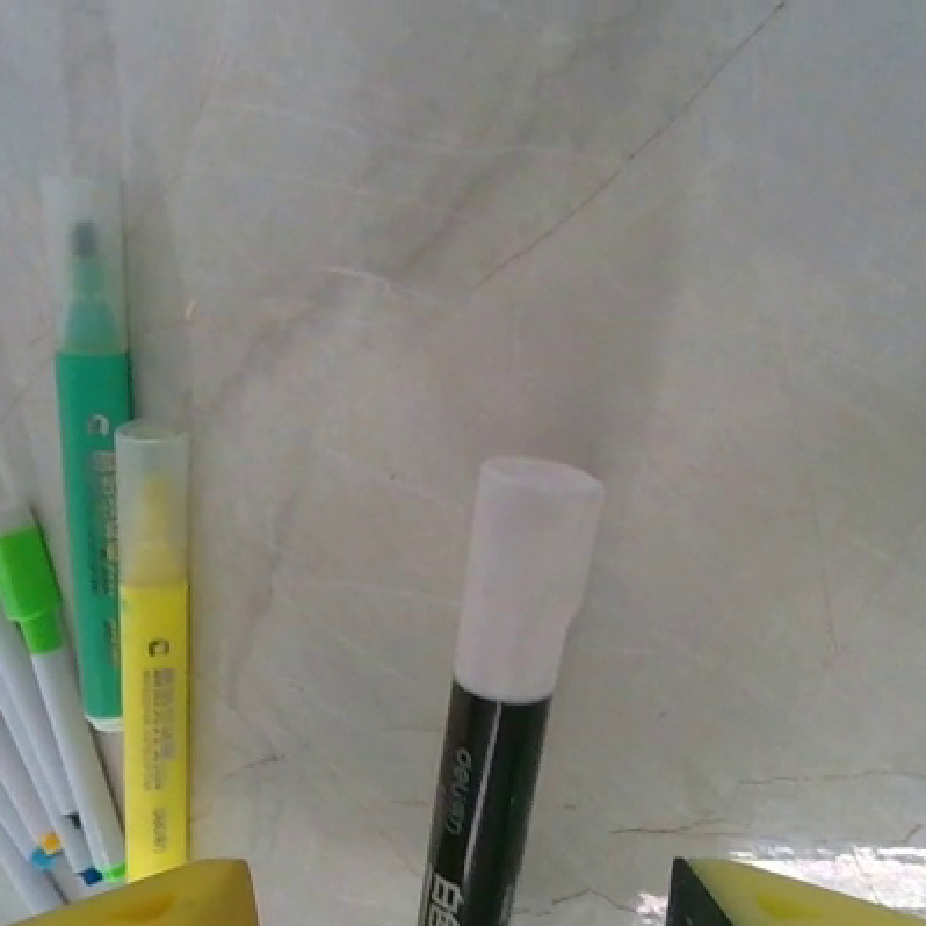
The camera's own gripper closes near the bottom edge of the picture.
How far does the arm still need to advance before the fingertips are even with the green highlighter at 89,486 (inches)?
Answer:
4.9 in.
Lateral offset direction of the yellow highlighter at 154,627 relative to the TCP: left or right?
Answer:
Left.
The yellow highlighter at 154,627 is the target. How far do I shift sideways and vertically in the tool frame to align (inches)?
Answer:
Left 2.7 in / down 1.3 in.
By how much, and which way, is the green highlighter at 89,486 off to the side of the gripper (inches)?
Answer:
Left 3.3 in.
